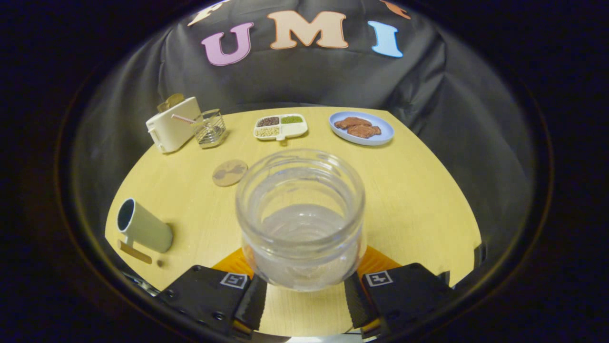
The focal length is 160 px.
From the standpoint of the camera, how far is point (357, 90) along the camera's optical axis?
1.972 ft

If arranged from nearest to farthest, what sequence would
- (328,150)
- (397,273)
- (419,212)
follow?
(397,273) → (419,212) → (328,150)

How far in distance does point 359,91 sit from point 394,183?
22.43 inches

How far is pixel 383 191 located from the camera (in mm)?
283

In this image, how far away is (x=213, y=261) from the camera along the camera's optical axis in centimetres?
17.4

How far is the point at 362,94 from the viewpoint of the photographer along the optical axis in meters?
0.609

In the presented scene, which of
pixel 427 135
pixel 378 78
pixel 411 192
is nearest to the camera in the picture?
pixel 411 192

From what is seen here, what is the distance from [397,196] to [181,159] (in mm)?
592

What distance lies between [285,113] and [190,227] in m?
0.521

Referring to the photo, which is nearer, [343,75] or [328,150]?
[328,150]

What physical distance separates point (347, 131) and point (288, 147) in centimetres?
18.0

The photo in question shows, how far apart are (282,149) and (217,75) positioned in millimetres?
730

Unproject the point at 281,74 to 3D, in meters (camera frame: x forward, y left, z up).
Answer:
(0.576, 0.125, 0.561)

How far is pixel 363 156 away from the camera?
1.162 ft

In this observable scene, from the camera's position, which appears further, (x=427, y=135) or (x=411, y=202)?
(x=427, y=135)

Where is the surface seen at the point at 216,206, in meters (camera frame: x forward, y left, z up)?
(0.256, 0.173, -0.062)

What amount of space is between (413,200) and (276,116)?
47.7cm

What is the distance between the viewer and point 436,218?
230 millimetres

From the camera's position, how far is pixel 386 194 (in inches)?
10.95

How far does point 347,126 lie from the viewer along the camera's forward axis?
0.432 metres

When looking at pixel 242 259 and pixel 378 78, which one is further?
pixel 378 78

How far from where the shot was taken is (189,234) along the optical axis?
20.5cm

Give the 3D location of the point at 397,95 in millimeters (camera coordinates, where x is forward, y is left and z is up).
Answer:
(561, -430, 453)
